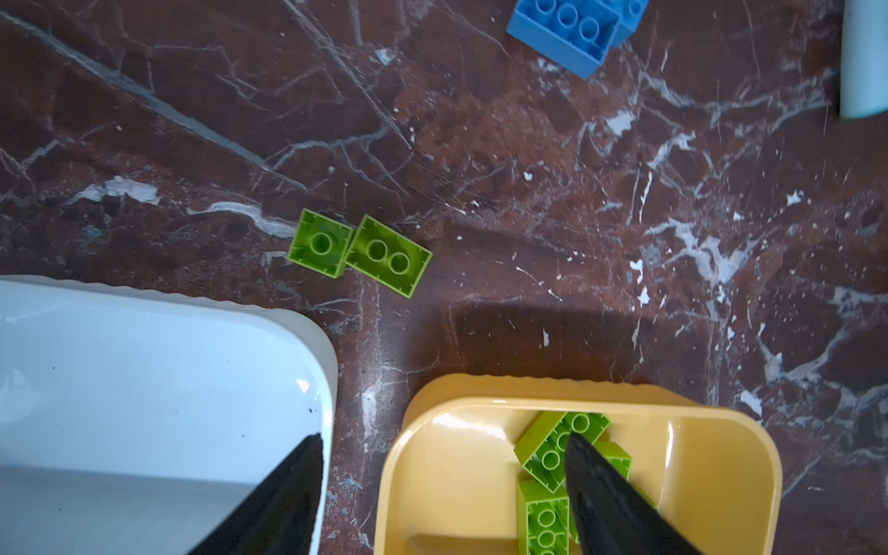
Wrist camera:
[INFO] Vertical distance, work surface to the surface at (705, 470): 2.9 centimeters
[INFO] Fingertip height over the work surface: 13.5 centimeters
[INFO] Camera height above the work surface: 22.3 centimeters
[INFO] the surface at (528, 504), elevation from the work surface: 2.0 centimeters
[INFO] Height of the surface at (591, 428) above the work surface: 2.4 centimeters
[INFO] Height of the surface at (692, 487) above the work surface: 2.0 centimeters
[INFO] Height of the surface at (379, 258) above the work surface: 2.0 centimeters
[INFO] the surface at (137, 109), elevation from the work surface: 0.0 centimeters
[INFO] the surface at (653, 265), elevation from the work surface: 0.0 centimeters
